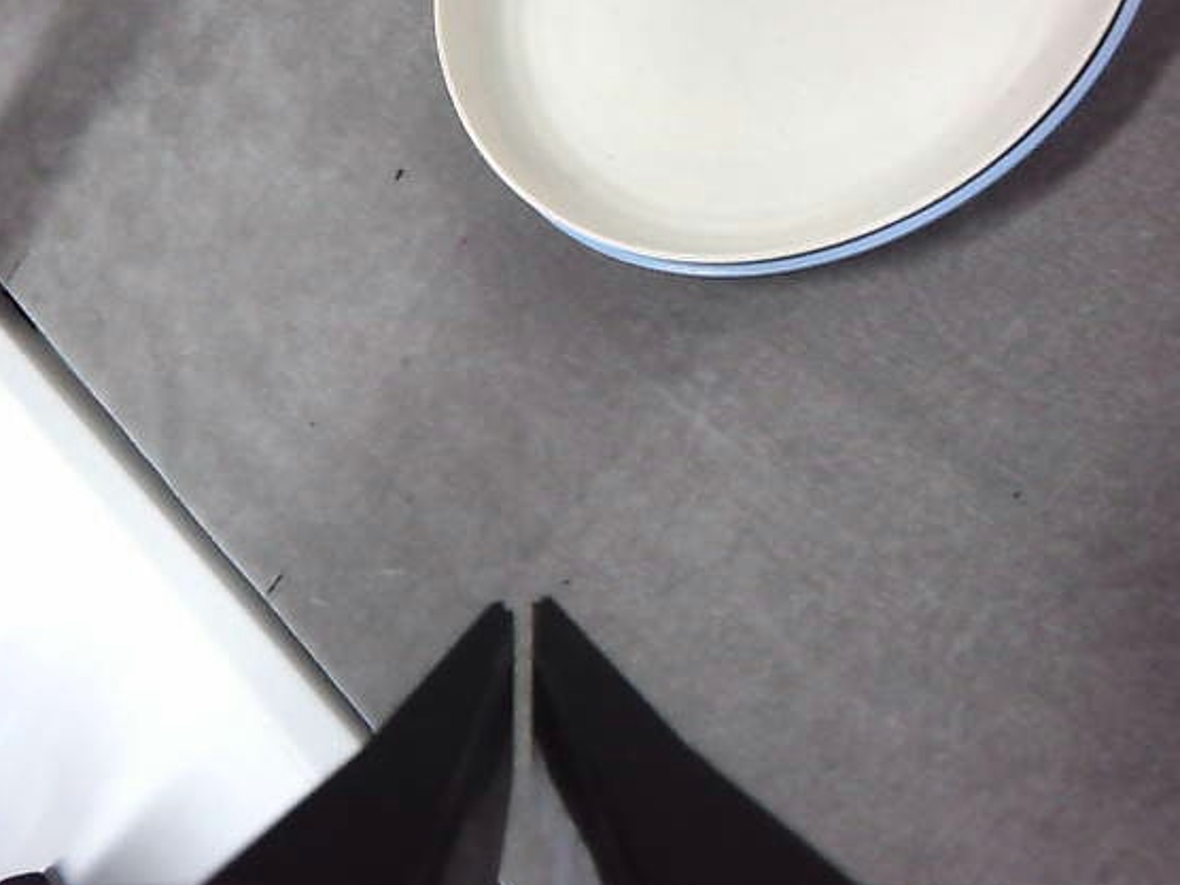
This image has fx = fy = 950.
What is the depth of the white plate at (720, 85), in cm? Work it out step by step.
Real span ~ 18.6 cm
Edge pixels: (448, 84), (1089, 84)
Span in pixels = 1089 - 448 = 641 px
Depth = focal length * real span / span in pixels = 950 * 18.6 / 641 = 27.6 cm
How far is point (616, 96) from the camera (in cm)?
31.8
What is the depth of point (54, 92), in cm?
46.3
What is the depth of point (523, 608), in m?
0.301
